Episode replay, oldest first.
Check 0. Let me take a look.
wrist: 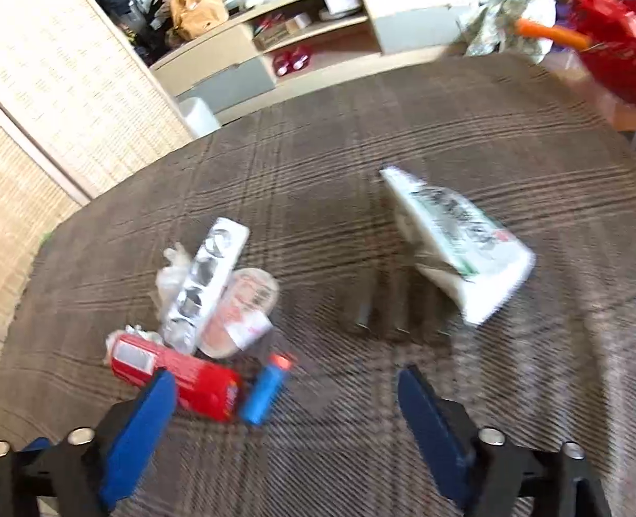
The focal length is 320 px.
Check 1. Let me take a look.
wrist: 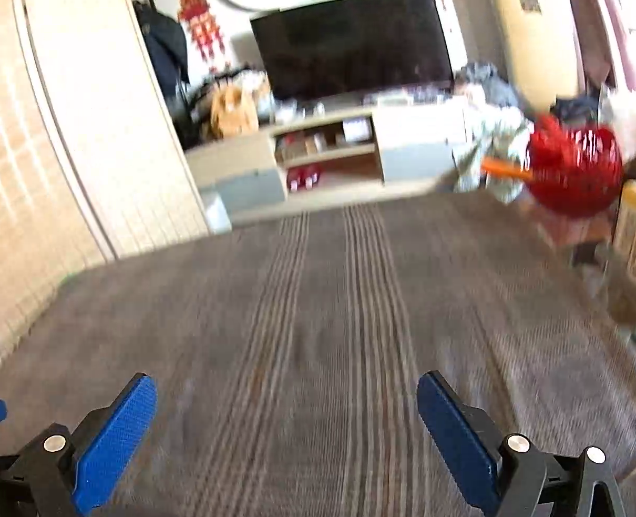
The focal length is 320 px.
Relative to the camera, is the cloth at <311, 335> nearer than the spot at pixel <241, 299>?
Yep
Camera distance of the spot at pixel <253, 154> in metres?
1.541 m
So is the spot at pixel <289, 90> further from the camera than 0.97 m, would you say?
Yep
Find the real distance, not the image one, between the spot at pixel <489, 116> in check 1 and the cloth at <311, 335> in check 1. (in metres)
1.631 m
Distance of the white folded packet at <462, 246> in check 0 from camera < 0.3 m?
Yep
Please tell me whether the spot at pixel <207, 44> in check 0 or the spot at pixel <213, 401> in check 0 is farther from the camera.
The spot at pixel <207, 44> in check 0
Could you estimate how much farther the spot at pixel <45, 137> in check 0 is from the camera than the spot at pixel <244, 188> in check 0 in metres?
0.212 m
